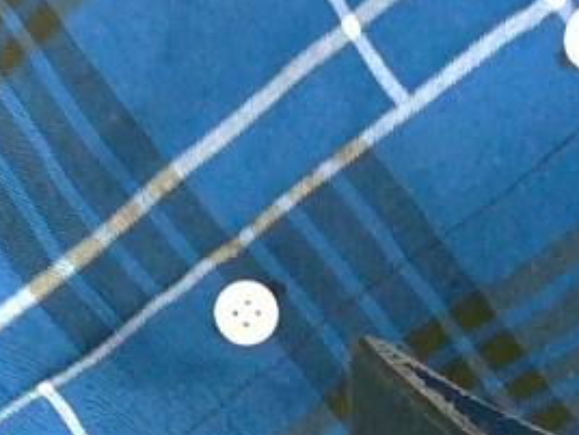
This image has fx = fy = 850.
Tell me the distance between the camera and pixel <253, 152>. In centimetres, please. 16.7 cm
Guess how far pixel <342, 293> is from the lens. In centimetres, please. 17.3 cm
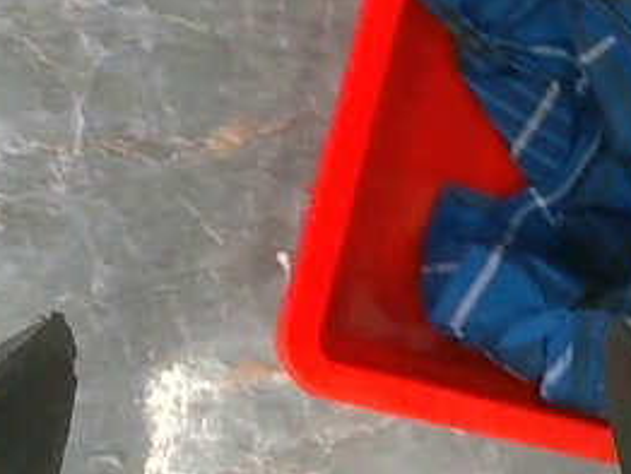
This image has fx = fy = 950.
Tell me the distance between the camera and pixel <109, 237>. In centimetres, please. 38.9 cm
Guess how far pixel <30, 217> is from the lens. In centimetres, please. 38.3 cm
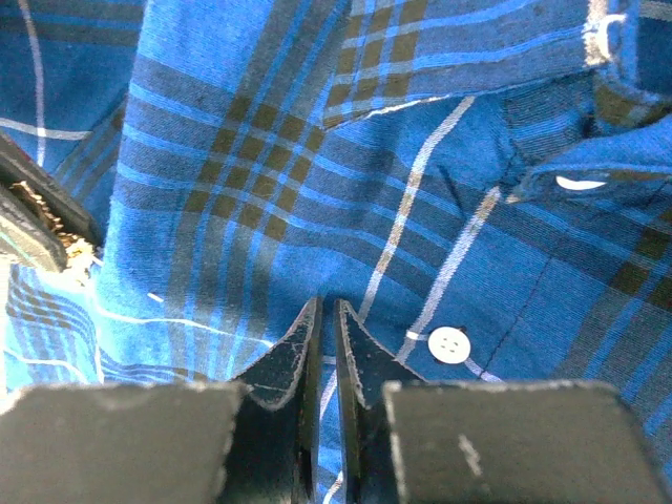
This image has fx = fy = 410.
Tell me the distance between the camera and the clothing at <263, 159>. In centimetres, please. 14.2 cm
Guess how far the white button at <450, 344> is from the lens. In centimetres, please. 12.5 cm
